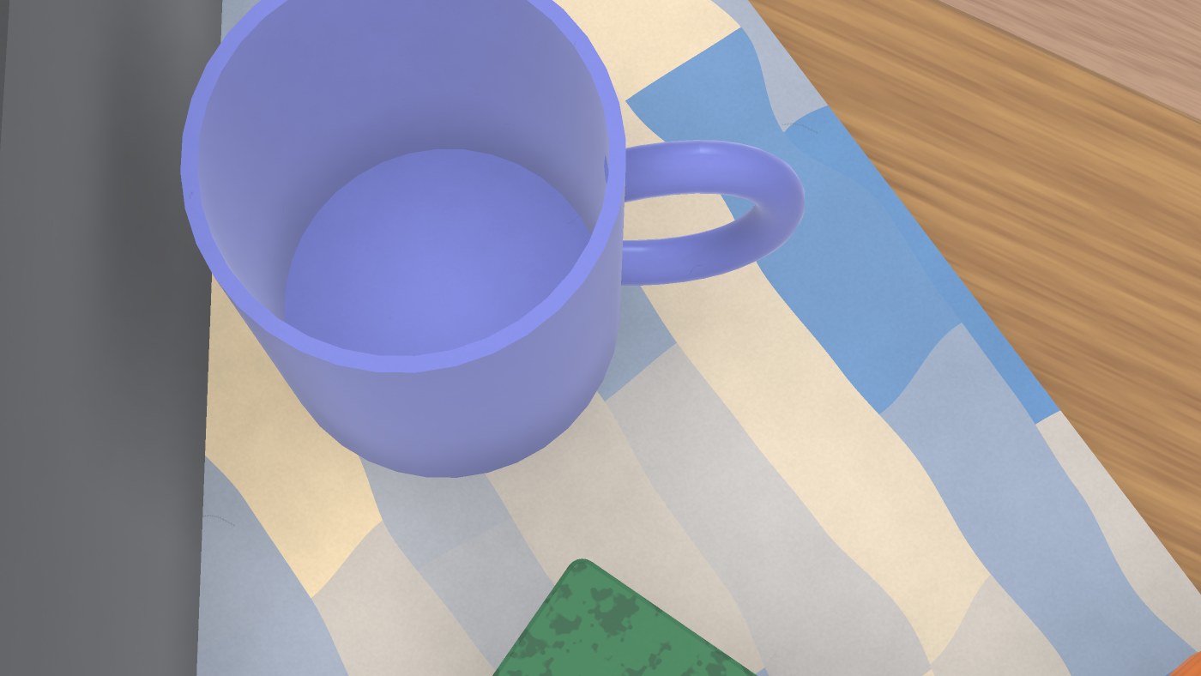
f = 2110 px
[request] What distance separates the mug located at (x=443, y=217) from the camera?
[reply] 48.2 cm
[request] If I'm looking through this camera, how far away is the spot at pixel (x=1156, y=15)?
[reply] 116.4 cm
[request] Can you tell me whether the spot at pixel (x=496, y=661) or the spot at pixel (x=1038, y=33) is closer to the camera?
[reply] the spot at pixel (x=496, y=661)
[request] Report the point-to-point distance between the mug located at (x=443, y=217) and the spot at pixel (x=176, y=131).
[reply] 6.8 cm
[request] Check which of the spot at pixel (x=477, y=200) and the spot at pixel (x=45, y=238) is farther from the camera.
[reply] the spot at pixel (x=477, y=200)
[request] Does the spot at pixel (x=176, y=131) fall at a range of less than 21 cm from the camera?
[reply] no
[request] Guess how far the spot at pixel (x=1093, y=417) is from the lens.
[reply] 47.8 cm
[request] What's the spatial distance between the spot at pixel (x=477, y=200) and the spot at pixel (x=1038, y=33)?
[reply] 74.2 cm
